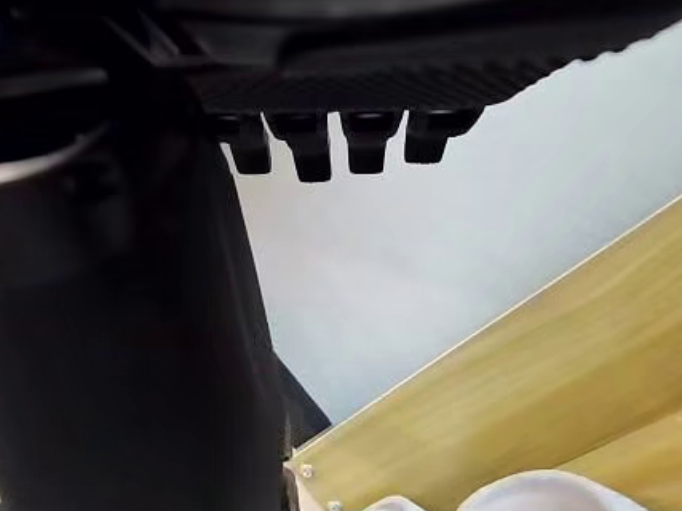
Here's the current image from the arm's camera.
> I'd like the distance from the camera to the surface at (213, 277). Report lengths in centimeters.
6.0 cm
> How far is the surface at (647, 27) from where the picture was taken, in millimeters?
54 mm
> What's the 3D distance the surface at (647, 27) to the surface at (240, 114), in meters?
0.054 m
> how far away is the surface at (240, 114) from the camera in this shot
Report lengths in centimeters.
7.3 cm
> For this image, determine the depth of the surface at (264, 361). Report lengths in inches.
2.9 in
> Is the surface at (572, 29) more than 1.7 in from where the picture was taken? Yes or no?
Yes
